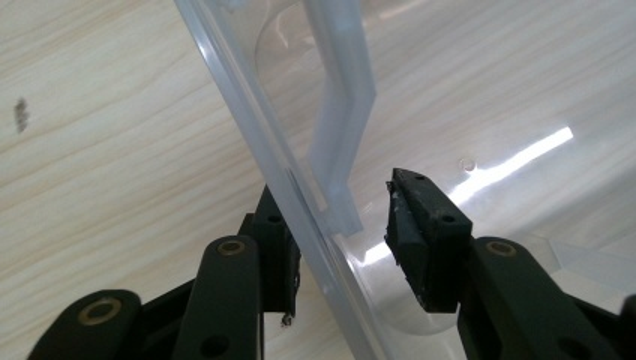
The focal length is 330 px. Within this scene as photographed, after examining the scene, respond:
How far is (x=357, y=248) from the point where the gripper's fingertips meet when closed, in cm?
5.2

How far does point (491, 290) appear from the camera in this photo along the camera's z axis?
2.43 inches

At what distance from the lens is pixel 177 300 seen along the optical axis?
0.220 feet

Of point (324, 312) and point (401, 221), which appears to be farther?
point (324, 312)

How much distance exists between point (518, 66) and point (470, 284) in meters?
0.138

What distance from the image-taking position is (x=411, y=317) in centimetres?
16.0

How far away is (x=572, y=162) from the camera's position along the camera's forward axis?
16.4cm

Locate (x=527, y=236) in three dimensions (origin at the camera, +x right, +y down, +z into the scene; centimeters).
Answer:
(10.5, 2.8, 16.3)

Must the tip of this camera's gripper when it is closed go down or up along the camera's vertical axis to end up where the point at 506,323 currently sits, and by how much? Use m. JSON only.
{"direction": "down", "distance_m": 0.017}

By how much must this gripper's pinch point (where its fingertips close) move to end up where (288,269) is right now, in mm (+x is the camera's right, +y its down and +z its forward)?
(-17, 14, -34)

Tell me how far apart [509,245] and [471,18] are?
0.135 metres

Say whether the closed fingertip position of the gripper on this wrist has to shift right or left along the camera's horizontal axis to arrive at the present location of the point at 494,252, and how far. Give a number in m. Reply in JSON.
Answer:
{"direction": "right", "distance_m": 0.029}

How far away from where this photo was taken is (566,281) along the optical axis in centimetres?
16.4

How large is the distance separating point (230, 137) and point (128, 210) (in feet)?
0.197

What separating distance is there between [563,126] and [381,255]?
113 mm

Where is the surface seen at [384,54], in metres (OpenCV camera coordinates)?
(0.033, -0.062, 0.160)

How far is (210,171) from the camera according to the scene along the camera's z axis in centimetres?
15.6

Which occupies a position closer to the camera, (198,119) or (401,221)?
(401,221)

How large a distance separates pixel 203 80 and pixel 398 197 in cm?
11.2

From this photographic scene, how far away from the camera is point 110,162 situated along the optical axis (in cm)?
15.4

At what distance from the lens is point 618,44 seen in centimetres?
16.5

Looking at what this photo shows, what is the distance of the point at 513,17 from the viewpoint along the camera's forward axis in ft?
0.534

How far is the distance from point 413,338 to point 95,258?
0.521 ft

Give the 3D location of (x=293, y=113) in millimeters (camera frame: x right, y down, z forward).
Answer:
(-12, -32, 156)

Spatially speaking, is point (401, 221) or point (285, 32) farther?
point (285, 32)
